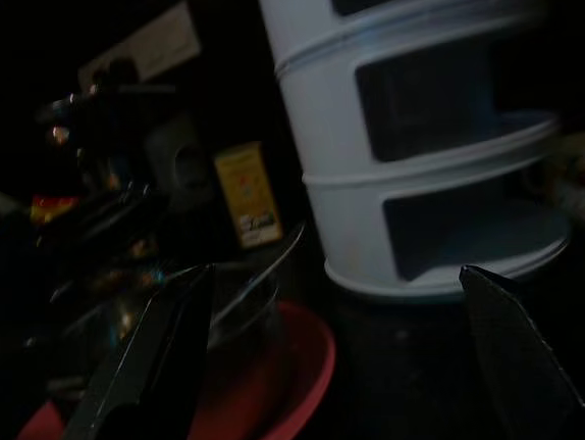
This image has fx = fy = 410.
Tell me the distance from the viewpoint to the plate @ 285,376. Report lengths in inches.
10.4 in
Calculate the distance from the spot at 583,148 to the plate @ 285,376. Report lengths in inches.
12.7 in
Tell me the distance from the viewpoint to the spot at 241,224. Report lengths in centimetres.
61.7 cm
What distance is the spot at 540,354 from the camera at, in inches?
2.8 in
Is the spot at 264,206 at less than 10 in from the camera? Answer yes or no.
no
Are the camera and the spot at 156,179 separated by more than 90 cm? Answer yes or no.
no
